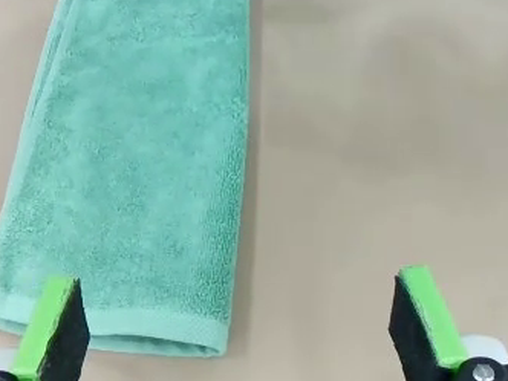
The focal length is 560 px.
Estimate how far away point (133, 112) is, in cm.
41.9
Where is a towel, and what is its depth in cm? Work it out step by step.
Position in the image: (133, 172)
Edge pixels: (19, 138), (245, 161)
Apparent span = sqrt((245 - 19)^2 + (161 - 138)^2) = 227 px
Real span ≈ 17.2 cm
Distance from the camera = focal length * real span / apparent span = 560 * 17.2 / 227 = 42.4 cm
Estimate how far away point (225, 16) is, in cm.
47.5
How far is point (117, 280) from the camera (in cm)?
34.2
